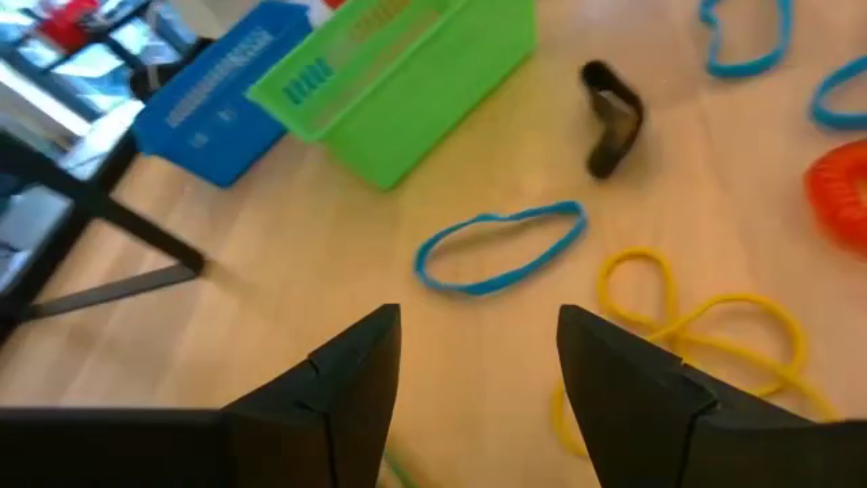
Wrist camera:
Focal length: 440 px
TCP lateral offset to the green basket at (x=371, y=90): 4.0cm left.
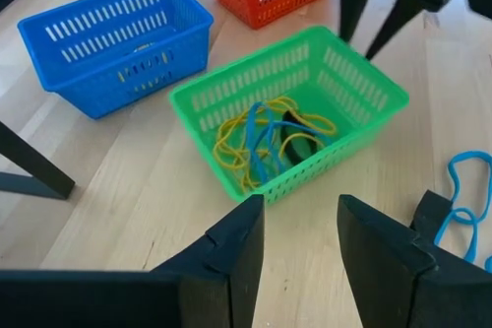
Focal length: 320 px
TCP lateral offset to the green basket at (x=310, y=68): 2.7cm right.
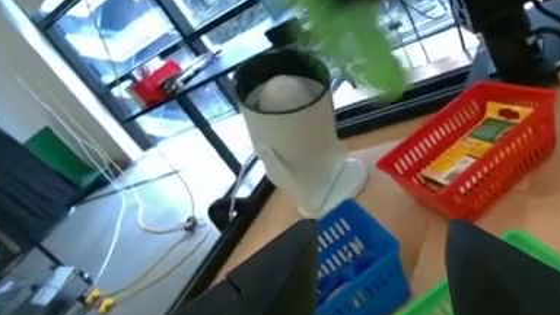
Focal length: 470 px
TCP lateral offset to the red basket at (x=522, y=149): 16.1cm right.
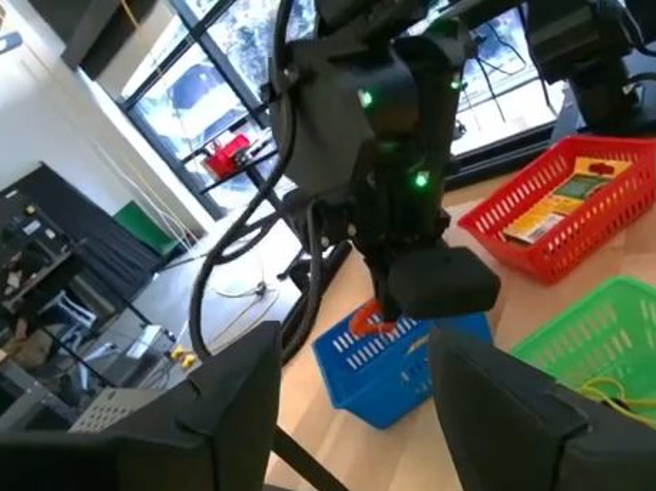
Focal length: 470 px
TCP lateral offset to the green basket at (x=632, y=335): 20.8cm right.
